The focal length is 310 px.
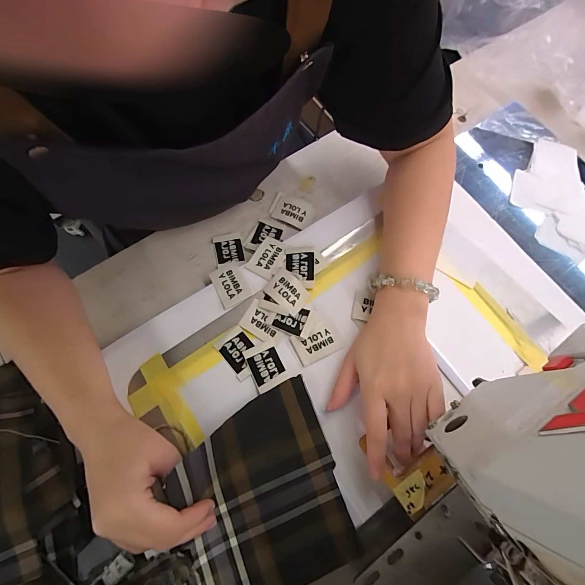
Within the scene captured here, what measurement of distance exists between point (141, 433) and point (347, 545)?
20.8 cm

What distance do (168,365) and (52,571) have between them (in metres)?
0.182

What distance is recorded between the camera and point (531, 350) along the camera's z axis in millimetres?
333

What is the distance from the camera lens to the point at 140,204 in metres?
0.300

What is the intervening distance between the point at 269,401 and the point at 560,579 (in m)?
0.226

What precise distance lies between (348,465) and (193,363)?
0.184m

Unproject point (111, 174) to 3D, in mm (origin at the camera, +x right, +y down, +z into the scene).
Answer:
(-138, -90, 235)

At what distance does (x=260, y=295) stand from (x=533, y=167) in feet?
1.286

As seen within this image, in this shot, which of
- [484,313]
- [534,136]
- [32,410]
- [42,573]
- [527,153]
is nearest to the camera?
[42,573]

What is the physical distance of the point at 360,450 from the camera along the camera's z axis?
301 millimetres

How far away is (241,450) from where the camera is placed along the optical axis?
0.291 metres

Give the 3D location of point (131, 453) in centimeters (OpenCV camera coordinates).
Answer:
(-12.7, 12.8, 24.4)

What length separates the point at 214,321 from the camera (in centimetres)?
33.4

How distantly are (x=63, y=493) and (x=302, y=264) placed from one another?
12.19 inches

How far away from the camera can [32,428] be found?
28.5 cm

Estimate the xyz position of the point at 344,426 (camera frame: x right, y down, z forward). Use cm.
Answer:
(5.2, 13.3, 30.7)

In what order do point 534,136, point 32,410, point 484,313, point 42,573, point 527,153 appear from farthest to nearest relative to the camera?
1. point 534,136
2. point 527,153
3. point 484,313
4. point 32,410
5. point 42,573

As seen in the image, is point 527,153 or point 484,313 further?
point 527,153

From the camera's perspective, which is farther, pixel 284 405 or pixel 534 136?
pixel 534 136

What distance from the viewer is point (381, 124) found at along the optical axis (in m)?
0.297

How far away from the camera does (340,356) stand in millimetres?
327

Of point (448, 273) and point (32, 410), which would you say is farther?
point (448, 273)

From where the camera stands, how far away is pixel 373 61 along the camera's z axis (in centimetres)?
27.3
